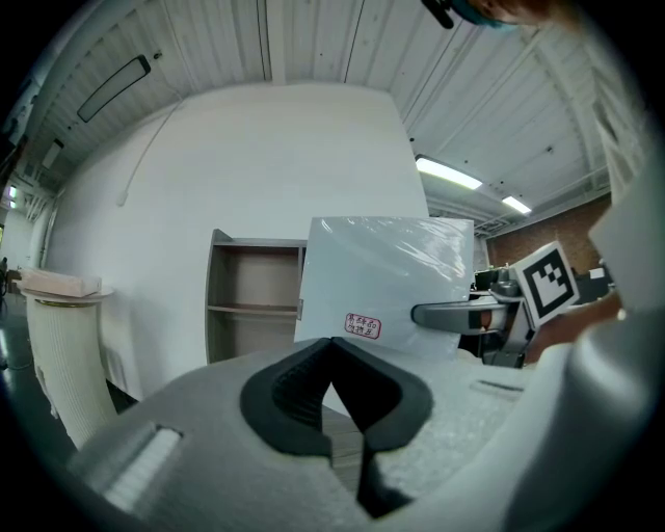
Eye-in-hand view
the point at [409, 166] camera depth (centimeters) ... 79
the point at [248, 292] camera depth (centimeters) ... 56
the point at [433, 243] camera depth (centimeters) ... 18
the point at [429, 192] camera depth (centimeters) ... 257
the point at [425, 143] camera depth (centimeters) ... 157
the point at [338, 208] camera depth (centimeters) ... 68
